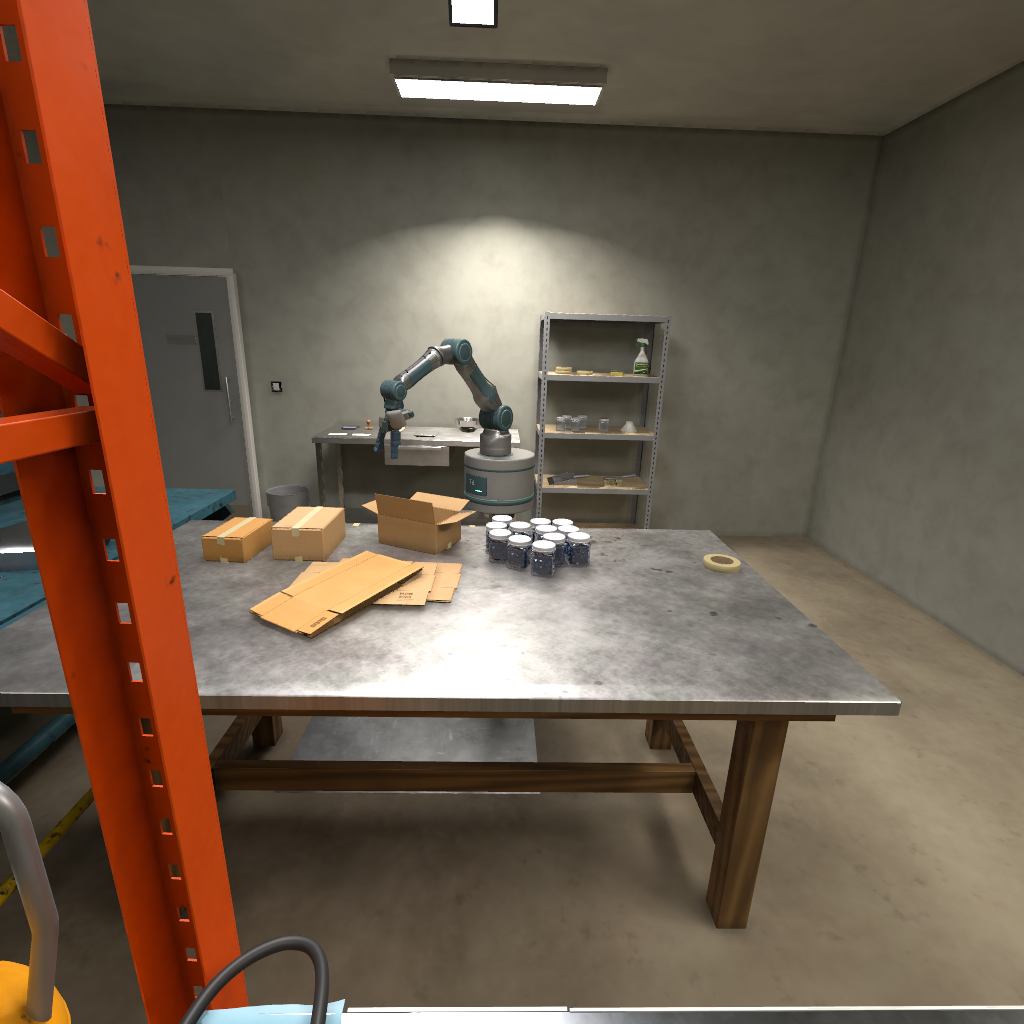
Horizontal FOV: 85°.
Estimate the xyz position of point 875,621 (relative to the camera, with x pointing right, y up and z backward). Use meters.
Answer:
(2.249, -0.678, -3.416)

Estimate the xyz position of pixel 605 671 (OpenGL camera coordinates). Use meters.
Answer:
(0.215, -0.366, -1.268)

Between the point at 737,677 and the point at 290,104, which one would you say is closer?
the point at 737,677

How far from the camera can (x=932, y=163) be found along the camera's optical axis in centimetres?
355.8

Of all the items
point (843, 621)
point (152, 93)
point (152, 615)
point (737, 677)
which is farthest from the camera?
point (152, 93)

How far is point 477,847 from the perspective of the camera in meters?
1.811

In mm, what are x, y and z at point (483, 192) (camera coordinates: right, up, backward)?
(-210, 2355, -4069)

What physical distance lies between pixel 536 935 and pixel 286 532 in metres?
1.404

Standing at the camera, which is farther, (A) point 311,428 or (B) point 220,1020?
(A) point 311,428

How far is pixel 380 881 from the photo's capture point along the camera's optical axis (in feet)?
5.538

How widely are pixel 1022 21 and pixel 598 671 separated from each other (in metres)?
3.719

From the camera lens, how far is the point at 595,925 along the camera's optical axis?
1.579 metres

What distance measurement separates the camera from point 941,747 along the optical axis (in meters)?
2.336

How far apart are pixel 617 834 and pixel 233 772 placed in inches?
50.66

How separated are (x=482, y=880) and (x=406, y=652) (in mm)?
899

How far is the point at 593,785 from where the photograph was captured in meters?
1.831

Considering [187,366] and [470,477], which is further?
[187,366]

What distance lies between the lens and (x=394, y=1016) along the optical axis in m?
0.615

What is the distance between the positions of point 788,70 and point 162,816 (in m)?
4.266

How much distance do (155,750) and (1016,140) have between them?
14.872 feet

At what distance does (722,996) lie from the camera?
1.415 metres

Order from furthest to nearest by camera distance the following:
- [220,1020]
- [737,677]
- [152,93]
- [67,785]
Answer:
[152,93] → [67,785] → [737,677] → [220,1020]

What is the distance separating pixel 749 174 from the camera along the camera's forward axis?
13.358ft
